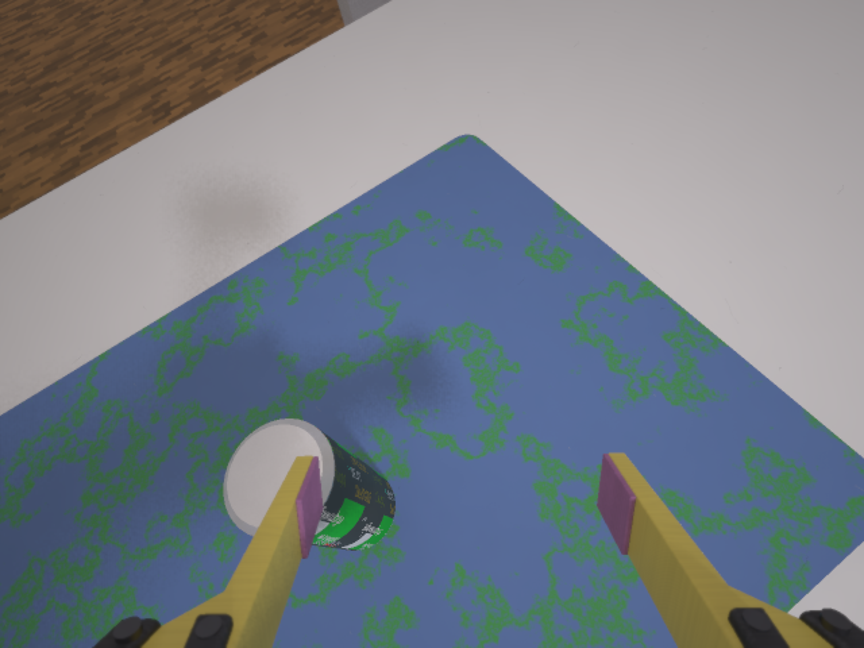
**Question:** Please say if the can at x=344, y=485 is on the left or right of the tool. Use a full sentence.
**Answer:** Relative to my fingers, the can at x=344, y=485 is on my left.

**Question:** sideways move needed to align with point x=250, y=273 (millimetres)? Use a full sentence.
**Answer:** Seen from the wrist camera, point x=250, y=273 is offset from the fingertips by 179 millimetres left.

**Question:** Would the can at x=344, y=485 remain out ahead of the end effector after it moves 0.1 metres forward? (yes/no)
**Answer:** No

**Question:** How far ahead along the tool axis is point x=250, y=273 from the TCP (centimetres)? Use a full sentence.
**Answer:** Ignoring sideways offset, point x=250, y=273 is ahead of the fingertips along the gripper's pointing direction by 31.1 centimetres.

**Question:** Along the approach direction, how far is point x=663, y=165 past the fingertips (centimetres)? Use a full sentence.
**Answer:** Moving straight along its axis, the tool tip reaches the level of point x=663, y=165 after 32.6 centimetres.

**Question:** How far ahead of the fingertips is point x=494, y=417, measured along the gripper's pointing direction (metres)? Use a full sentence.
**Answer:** The approach depth from the fingertips to point x=494, y=417 is about 0.178 metres.

